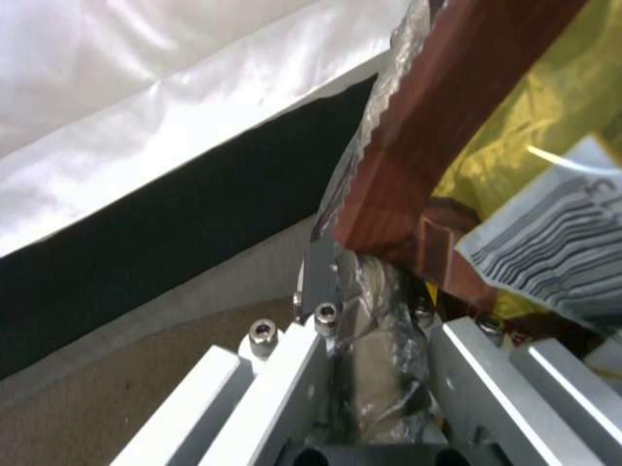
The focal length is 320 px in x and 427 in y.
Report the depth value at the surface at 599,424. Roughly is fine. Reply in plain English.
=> About 0.06 metres.
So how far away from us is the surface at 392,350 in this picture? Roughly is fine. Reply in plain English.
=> Around 0.10 metres.
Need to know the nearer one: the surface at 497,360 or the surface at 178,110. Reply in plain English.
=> the surface at 497,360
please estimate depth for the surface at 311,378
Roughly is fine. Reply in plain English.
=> 0.09 metres, roughly.
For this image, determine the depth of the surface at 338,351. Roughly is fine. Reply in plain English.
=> 0.10 metres.
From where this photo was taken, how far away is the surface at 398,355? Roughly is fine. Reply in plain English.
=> 0.09 metres, roughly.
